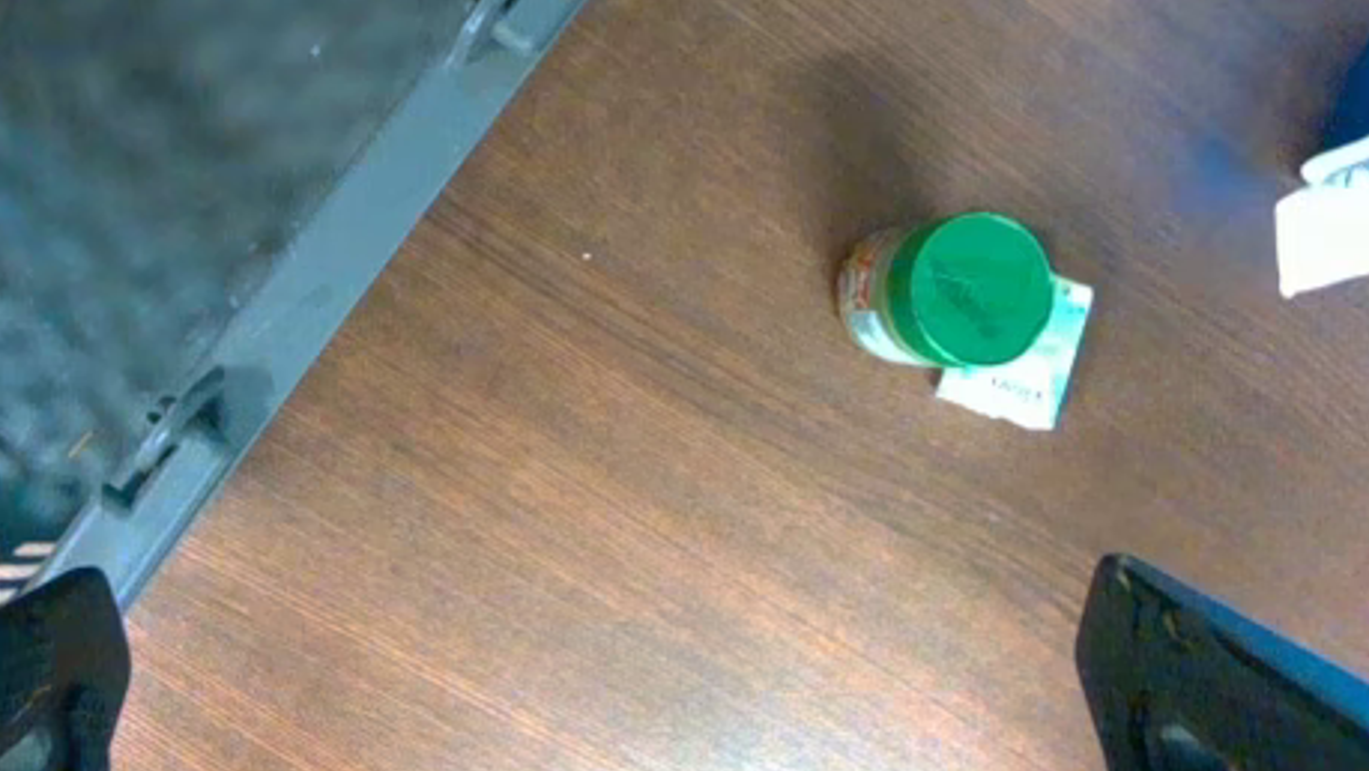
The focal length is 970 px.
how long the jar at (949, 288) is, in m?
about 0.095 m
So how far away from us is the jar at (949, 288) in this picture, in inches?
about 16.0 in
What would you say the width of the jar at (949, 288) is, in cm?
about 6.0 cm
